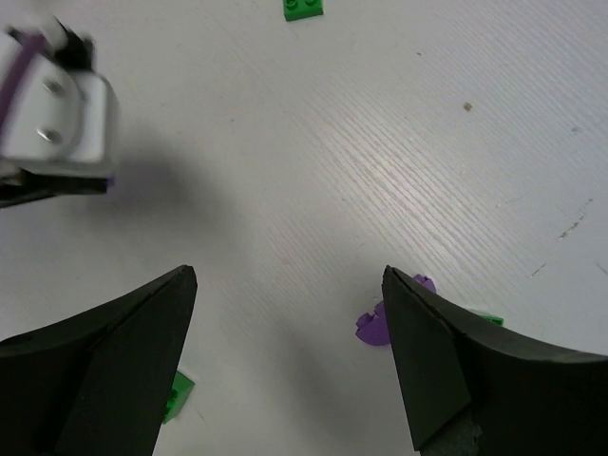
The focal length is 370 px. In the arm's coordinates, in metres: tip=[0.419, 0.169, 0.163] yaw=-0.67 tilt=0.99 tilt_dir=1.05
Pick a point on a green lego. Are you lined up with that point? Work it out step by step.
Green lego: pixel (182, 387)
Spot straight below the gripper: (336, 270)
Gap right in the image ≈ -0.124 m
Gap up in the image ≈ -0.096 m
Image right, in the arm's axes = (cos(yaw), sin(yaw)) = (cos(-0.67), sin(-0.67)) = (0.784, -0.621)
Image up, in the arm's axes = (-sin(yaw), cos(yaw)) = (0.621, 0.784)
Move = gap right * image right + gap up * image up = -0.124 * (0.784, -0.621) + (-0.096) * (0.621, 0.784) = (-0.157, 0.002) m
Target = tip + move = (0.419, 0.169) + (-0.157, 0.002) = (0.262, 0.171) m
Distance to move = sqrt((-0.157)^2 + 0.002^2) = 0.157 m
Lined up (within 0.02 m)? 0.157 >= 0.02, so no
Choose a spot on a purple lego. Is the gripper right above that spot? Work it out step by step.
Purple lego: pixel (372, 327)
Spot straight below the gripper: (336, 270)
Gap right in the image ≈ 0.029 m
Gap up in the image ≈ -0.038 m
Image right, in the arm's axes = (cos(yaw), sin(yaw)) = (cos(-0.67), sin(-0.67)) = (0.784, -0.621)
Image up, in the arm's axes = (-sin(yaw), cos(yaw)) = (0.621, 0.784)
Move = gap right * image right + gap up * image up = 0.029 * (0.784, -0.621) + (-0.038) * (0.621, 0.784) = (-0.001, -0.048) m
Target = tip + move = (0.419, 0.169) + (-0.001, -0.048) = (0.418, 0.121) m
Distance to move = sqrt((-0.001)^2 + (-0.048)^2) = 0.048 m
Lined up (within 0.02 m)? 0.048 >= 0.02, so no
